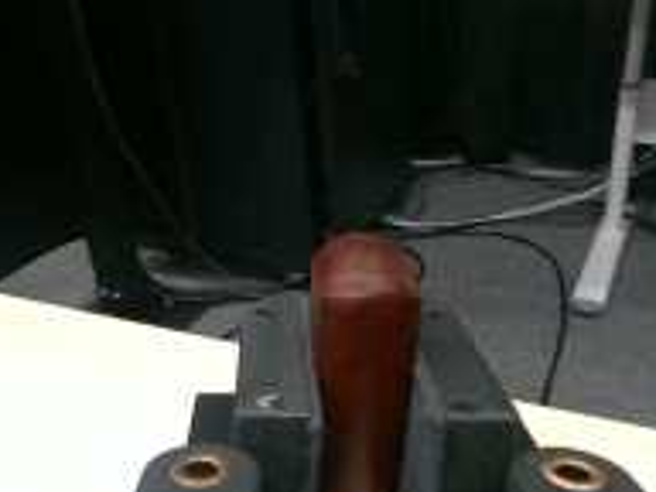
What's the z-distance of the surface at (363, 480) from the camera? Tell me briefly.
The camera depth at the surface at (363, 480) is 0.09 metres.

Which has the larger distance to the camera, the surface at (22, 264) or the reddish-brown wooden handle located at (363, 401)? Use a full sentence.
Between the surface at (22, 264) and the reddish-brown wooden handle located at (363, 401), the more distant from the lens is the surface at (22, 264).

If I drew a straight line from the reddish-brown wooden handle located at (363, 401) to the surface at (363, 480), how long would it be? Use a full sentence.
The actual distance between the reddish-brown wooden handle located at (363, 401) and the surface at (363, 480) is close to 0.01 metres.

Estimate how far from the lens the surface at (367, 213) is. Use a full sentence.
Looking through the camera, the surface at (367, 213) is about 1.83 metres away.

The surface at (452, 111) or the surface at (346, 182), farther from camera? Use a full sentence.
Of the two, the surface at (452, 111) and the surface at (346, 182), the farther is the surface at (452, 111).

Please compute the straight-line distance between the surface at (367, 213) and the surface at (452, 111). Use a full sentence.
From the surface at (367, 213) to the surface at (452, 111) it is 0.56 metres.

